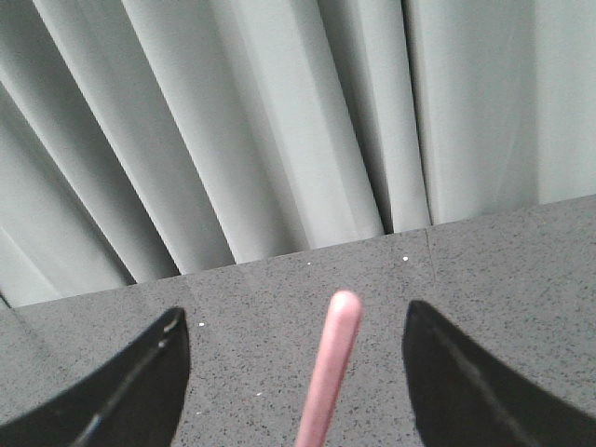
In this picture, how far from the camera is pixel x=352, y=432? Its depth is about 322 mm.
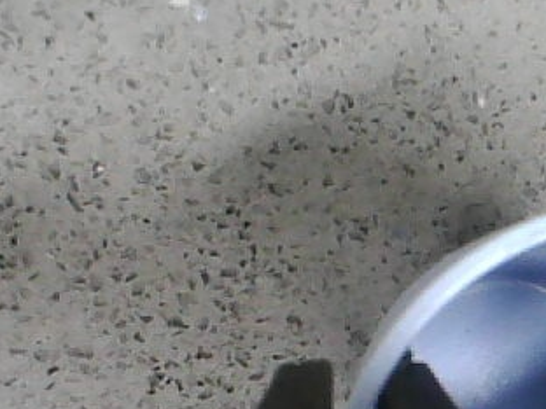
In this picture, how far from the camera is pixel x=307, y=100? Its depth is about 198 mm.
